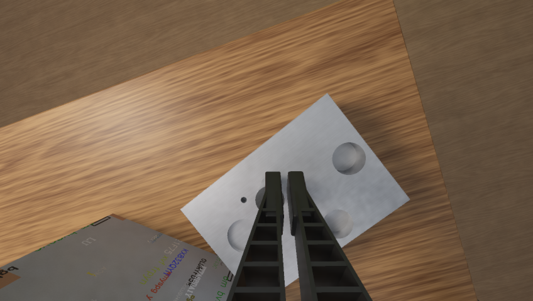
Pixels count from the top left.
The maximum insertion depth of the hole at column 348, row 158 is 21 millimetres.
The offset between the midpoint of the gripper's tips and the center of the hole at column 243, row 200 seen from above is 45 millimetres.
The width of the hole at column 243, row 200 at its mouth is 5 millimetres.
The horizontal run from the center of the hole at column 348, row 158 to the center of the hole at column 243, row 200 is 97 millimetres.
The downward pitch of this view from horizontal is 84 deg.
